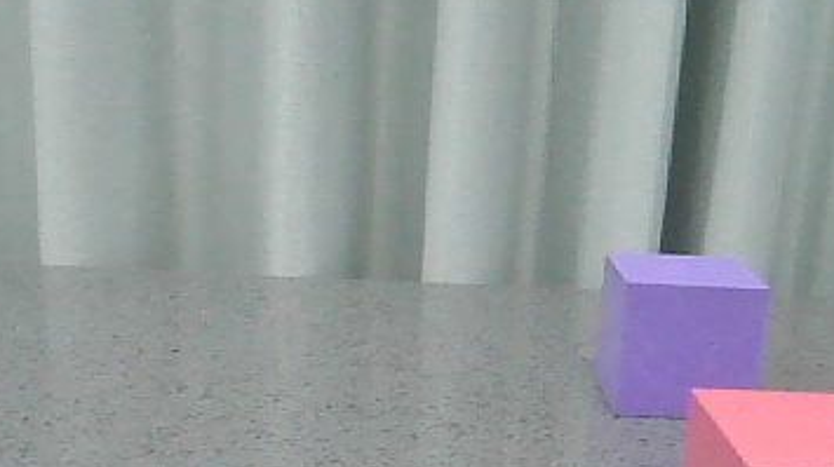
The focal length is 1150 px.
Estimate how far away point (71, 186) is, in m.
0.669
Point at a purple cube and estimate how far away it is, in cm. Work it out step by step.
Position in the image: (682, 315)
Endpoints: (600, 331), (762, 340)
Size in pixels = √((762 − 600)² + (340 − 331)²) = 162 px
Real size ≈ 6.9 cm
Depth = focal length × real size ÷ size in pixels = 1150 × 6.9 ÷ 162 = 49.0 cm
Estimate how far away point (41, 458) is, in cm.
41.8
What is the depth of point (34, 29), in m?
0.637
